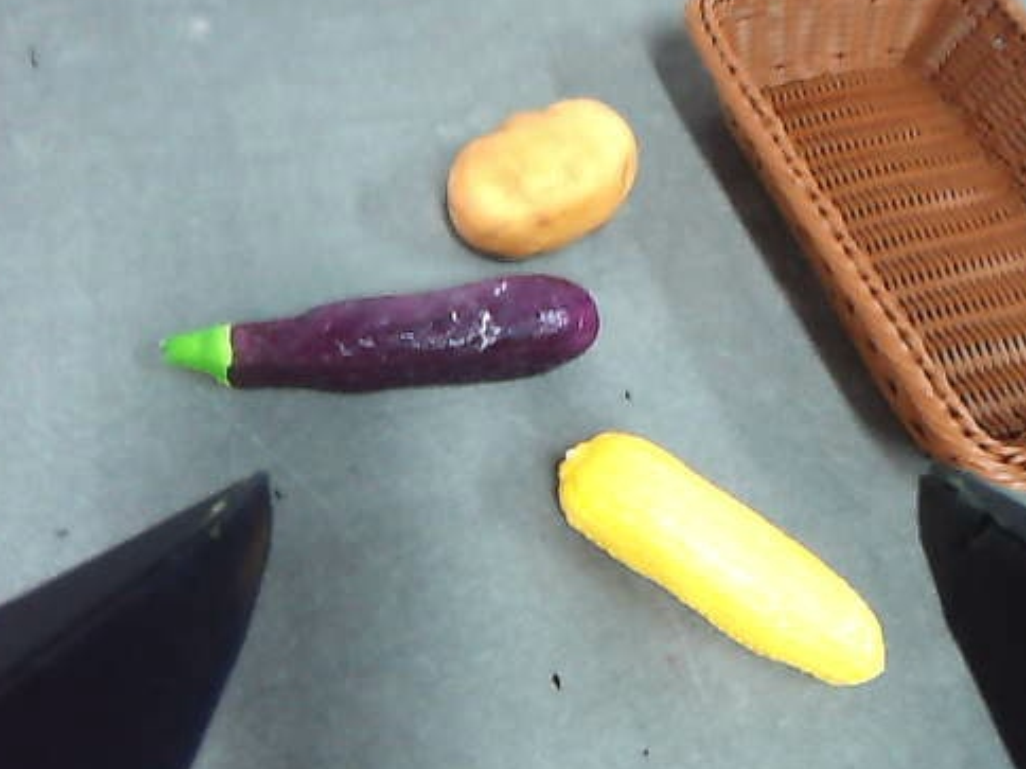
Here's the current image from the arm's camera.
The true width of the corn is 41 mm.
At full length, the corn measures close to 137 mm.
